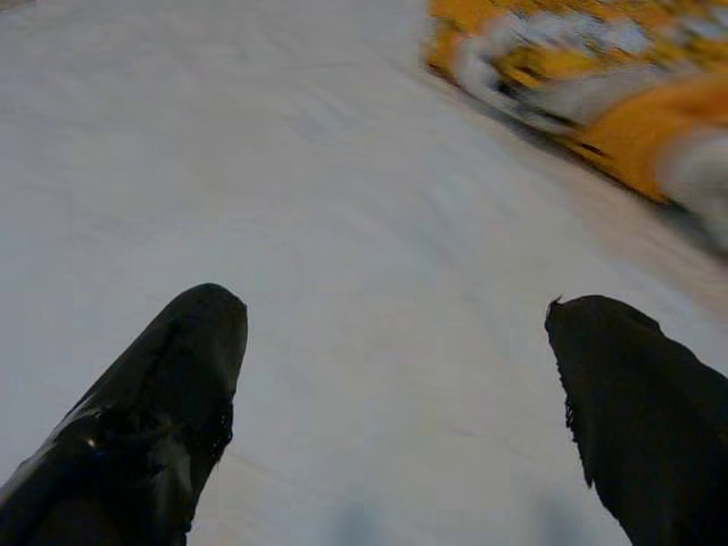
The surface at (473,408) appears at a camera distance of 234 mm.
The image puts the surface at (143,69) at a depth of 552 mm.
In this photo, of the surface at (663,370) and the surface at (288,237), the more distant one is the surface at (288,237).
